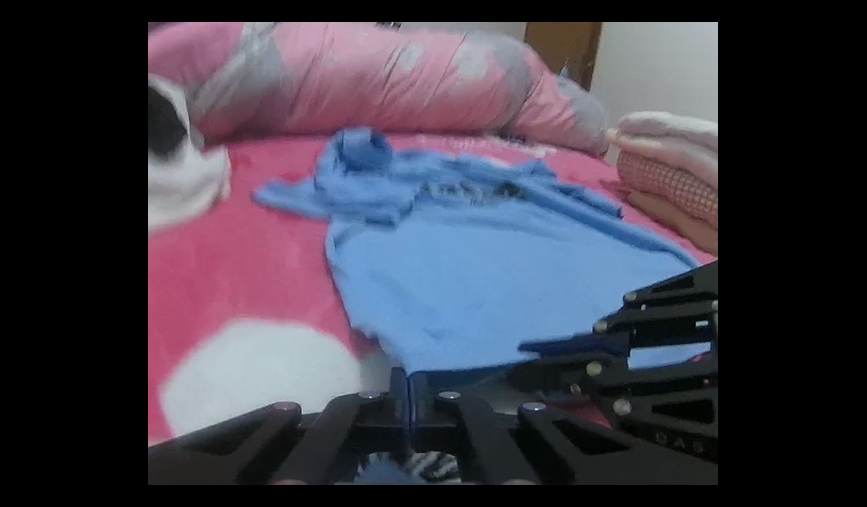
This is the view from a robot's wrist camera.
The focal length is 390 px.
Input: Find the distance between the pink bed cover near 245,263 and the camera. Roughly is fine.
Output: about 277 mm
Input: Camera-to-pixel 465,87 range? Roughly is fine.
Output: about 806 mm
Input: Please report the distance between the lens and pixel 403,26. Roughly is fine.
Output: about 2393 mm
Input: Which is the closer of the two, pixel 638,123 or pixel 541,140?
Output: pixel 638,123
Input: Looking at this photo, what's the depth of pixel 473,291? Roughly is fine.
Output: about 295 mm
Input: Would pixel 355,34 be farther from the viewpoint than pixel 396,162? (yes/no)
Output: yes
